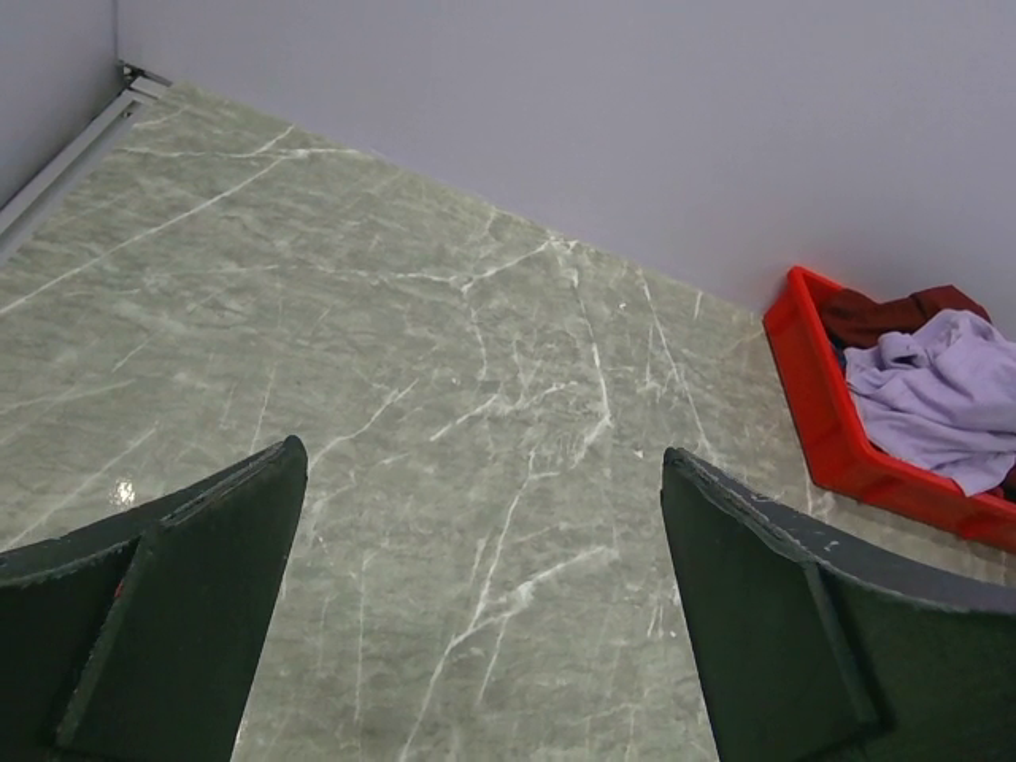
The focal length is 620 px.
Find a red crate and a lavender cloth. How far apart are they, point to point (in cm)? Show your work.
Red crate: at (845, 461), depth ≈ 60.6 cm
Lavender cloth: at (932, 392), depth ≈ 61.9 cm
Offset in the image plane ≈ 11.8 cm
Depth offset = 61.9 − 60.6 = 1.3 cm
Straight-line distance = √(offset in the image plane² + depth offset²) = √(11.8² + 1.3²) = 11.9 cm
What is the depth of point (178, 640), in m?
0.09
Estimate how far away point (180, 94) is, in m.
0.60
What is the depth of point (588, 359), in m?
0.61
